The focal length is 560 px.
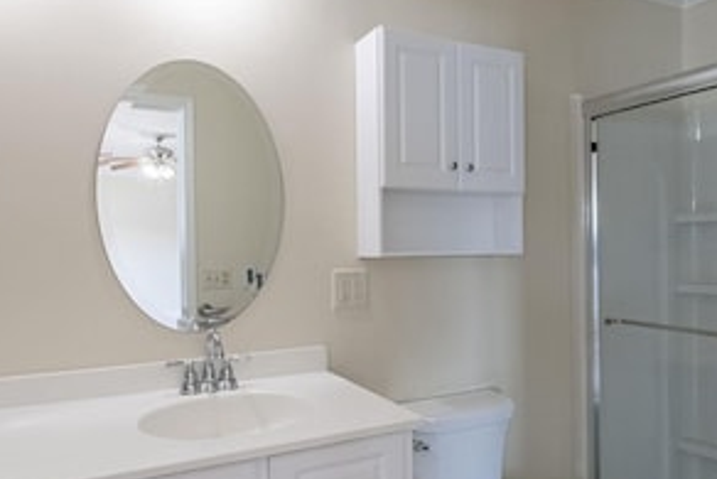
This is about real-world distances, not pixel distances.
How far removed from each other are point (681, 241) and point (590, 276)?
0.50m

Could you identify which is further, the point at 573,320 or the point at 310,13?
the point at 573,320

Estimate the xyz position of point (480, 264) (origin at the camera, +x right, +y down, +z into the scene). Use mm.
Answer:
(432, 95, 2039)

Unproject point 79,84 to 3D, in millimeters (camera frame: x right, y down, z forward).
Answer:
(-730, -399, 1429)

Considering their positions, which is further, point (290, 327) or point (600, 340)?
point (600, 340)

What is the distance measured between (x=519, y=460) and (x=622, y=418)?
53 centimetres

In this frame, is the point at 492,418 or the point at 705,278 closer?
the point at 492,418

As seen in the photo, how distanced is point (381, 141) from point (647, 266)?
1.40 m

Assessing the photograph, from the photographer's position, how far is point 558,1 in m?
2.24

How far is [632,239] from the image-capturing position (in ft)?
7.76

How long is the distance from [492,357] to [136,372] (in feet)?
4.07

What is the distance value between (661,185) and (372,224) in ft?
4.65

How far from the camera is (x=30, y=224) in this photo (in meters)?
1.37

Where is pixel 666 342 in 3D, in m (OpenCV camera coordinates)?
(1.28, 0.44, 2.38)

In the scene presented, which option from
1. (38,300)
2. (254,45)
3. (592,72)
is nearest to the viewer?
(38,300)

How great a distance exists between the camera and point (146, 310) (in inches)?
58.9

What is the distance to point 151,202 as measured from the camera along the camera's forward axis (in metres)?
1.52

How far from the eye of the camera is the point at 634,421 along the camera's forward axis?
234 centimetres

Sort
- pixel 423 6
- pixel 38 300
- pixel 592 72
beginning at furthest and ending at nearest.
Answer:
pixel 592 72, pixel 423 6, pixel 38 300

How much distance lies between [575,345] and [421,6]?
55.8 inches

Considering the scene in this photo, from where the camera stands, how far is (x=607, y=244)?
2.30 m

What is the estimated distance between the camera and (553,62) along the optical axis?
7.28ft

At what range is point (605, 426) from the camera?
2.27 m
